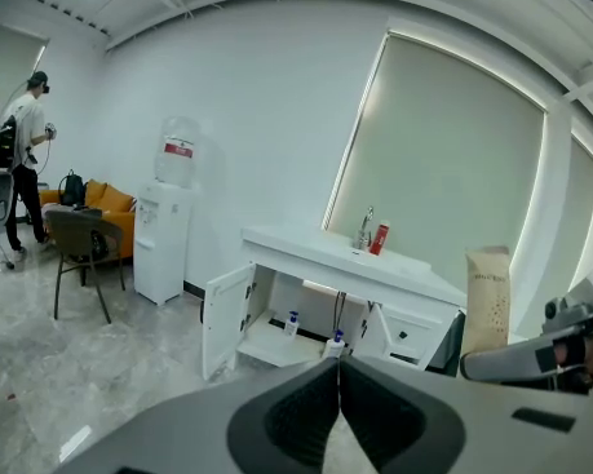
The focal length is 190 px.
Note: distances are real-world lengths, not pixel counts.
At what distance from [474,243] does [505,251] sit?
1.47m

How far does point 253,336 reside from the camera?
3.295ft

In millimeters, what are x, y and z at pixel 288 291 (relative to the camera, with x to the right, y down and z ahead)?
(-61, 377, 1340)

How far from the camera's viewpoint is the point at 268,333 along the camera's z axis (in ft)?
3.46

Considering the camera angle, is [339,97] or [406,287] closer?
[406,287]

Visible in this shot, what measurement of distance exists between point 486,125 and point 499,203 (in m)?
0.63

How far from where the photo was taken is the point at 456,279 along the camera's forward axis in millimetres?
1144

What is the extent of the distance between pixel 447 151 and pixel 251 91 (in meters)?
1.50

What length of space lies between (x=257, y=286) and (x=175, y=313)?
33.04 inches

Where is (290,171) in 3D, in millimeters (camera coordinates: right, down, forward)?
(-50, -435, 1291)

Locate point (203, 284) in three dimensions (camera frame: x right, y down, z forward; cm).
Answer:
(-78.4, 38.0, 157.6)

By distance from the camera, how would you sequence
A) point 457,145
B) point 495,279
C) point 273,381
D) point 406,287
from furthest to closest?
point 457,145 → point 406,287 → point 495,279 → point 273,381

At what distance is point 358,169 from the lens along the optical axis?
1.30 m

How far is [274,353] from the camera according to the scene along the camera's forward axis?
91.3 cm

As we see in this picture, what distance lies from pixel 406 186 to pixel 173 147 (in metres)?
1.63

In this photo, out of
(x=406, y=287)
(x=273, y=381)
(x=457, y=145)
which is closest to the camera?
(x=273, y=381)

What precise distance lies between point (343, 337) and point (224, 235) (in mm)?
1149

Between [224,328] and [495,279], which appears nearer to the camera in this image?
[495,279]

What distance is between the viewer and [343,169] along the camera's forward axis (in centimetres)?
132.5

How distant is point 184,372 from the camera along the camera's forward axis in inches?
34.70

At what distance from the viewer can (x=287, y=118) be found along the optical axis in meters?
1.27

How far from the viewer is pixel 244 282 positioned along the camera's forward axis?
81.1 centimetres

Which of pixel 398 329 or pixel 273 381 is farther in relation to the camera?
pixel 398 329
